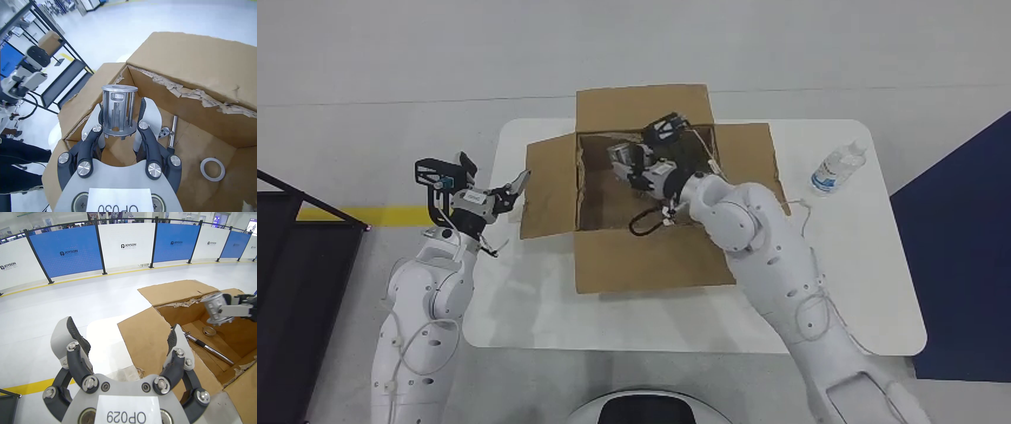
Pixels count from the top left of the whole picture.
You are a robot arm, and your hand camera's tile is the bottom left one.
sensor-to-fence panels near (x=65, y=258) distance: 2.2 m.
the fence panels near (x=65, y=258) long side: 1.4 m.
